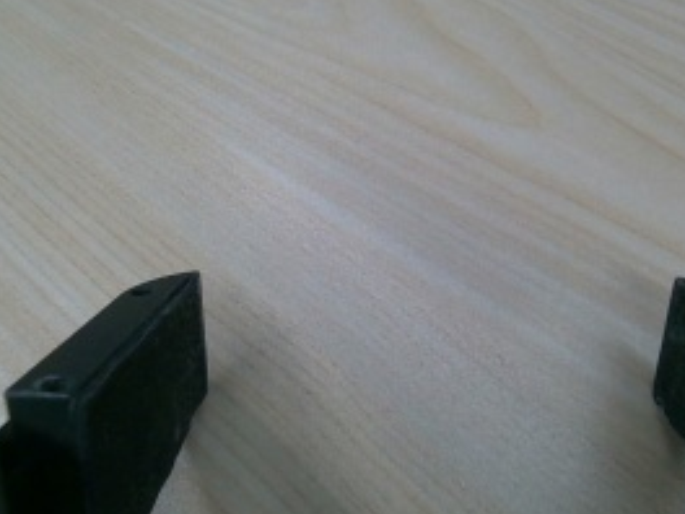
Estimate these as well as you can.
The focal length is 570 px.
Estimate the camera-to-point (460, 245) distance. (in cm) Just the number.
11.4
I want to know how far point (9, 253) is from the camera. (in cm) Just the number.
11.9
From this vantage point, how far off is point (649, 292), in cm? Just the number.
10.7
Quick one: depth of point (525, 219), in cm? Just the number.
11.7
